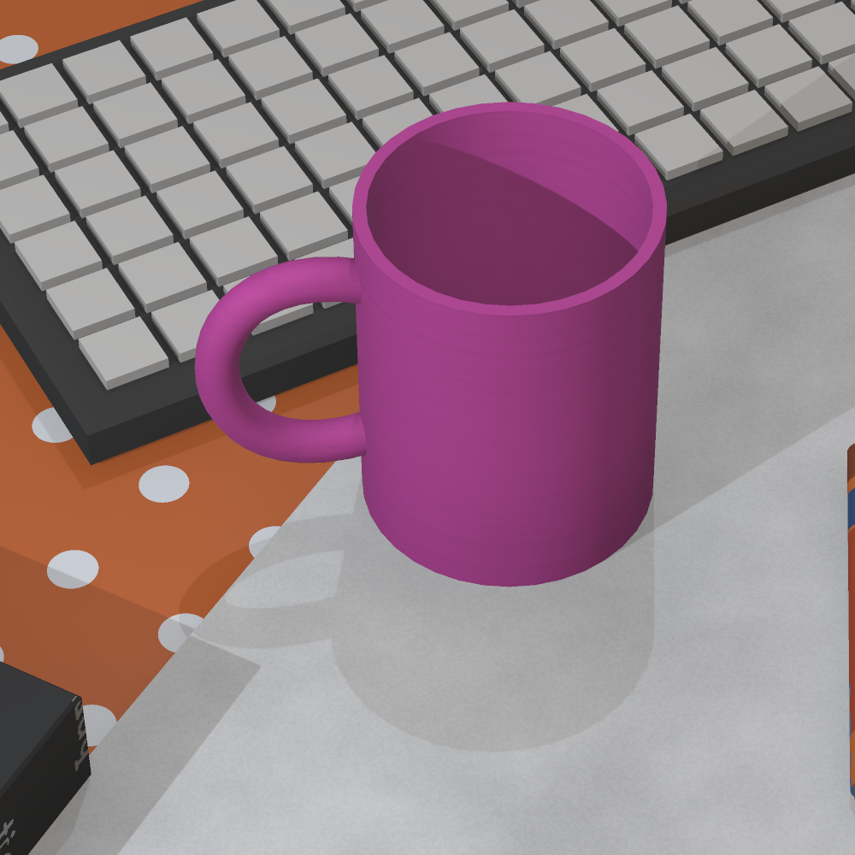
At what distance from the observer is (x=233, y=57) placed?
36.21 inches

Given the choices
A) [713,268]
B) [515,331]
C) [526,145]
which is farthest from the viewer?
[713,268]

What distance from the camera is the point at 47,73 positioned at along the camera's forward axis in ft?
3.007

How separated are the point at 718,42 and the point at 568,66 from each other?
4.0 cm

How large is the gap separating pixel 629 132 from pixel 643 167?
11.9 cm

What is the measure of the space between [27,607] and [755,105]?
0.230m

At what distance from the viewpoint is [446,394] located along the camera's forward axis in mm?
773

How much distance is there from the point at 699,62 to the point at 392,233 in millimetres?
145

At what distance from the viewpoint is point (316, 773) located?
77.7 cm

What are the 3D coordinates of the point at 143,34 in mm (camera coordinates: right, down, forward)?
(-73, -101, 927)

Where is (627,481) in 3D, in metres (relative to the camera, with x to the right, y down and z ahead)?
(0.045, 0.012, 0.807)

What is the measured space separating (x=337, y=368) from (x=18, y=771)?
6.24 inches

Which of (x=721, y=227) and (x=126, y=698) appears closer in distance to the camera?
(x=126, y=698)

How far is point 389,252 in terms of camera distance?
2.647ft

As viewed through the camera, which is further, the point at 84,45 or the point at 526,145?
the point at 84,45

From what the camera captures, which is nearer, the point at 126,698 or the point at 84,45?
the point at 126,698

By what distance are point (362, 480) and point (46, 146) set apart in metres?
0.132

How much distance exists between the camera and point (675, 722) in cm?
78.6

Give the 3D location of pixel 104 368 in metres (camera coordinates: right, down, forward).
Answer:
(-0.076, -0.014, 0.843)

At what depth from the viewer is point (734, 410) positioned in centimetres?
85.1

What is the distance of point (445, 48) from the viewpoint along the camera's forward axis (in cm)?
92.1

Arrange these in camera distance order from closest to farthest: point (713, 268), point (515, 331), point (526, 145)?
point (515, 331) < point (526, 145) < point (713, 268)

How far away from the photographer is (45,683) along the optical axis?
2.491ft
